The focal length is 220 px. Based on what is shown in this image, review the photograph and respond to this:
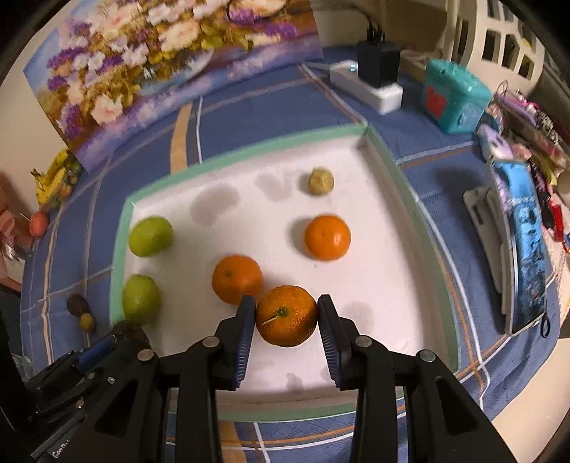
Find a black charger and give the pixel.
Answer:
(377,61)

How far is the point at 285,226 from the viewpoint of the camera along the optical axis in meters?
0.189

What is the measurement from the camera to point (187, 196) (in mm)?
225

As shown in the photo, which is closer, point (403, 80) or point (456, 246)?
point (456, 246)

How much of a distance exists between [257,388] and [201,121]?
0.343 metres

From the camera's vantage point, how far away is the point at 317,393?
13.5 centimetres

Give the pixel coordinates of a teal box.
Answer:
[454,95]

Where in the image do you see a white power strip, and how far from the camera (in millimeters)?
(366, 87), 214 millimeters

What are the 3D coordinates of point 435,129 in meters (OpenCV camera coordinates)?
(0.194, -0.147, 0.200)

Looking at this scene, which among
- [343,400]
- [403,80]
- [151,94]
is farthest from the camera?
[151,94]

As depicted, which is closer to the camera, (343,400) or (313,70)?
(343,400)

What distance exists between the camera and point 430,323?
0.441 feet

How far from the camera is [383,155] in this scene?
0.571 ft

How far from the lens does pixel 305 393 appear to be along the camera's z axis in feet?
0.447

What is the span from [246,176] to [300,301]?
15.5 centimetres

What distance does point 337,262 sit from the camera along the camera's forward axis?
0.553 feet

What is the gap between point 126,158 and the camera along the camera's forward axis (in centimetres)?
30.2

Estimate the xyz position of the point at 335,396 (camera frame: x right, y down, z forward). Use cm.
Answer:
(3.8, 11.3, 13.1)

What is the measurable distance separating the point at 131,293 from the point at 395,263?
22.5 cm

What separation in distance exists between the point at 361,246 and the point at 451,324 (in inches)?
3.75

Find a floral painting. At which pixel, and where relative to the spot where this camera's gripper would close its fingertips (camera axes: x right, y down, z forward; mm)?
[171,74], offset (-205, -343, 137)
